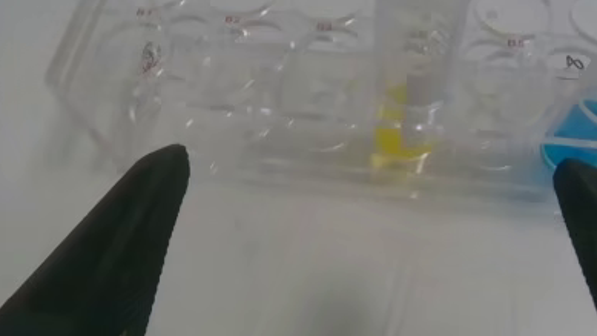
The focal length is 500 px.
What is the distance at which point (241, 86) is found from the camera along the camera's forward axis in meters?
0.25

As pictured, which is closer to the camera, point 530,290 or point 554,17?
point 530,290

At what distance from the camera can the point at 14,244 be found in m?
0.24

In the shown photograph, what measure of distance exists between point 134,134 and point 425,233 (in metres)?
0.16

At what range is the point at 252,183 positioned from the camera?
248 mm

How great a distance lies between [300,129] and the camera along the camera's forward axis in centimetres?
25.0

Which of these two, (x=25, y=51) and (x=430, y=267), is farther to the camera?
(x=25, y=51)

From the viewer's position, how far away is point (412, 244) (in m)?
0.23

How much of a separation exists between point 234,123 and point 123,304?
7.06 inches

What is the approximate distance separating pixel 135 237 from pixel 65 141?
20.6cm

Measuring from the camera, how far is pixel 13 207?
0.26 m

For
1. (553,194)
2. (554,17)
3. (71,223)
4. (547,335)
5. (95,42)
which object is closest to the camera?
(547,335)

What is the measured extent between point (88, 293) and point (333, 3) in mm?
254

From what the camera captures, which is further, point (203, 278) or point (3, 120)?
point (3, 120)

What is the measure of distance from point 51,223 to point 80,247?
18.6cm

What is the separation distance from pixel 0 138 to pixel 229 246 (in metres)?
0.14

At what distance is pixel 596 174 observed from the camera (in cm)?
9.8

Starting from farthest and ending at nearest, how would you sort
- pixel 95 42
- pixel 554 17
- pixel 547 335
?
pixel 95 42
pixel 554 17
pixel 547 335

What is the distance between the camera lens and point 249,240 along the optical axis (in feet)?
0.77

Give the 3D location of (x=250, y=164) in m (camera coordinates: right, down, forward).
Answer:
(-0.023, -0.001, 0.251)

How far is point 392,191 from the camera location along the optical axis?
0.24 m

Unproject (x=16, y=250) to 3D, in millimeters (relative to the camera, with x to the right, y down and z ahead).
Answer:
(-134, 40, 244)

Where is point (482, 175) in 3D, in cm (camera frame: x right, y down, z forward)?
(8.9, 0.4, 23.4)
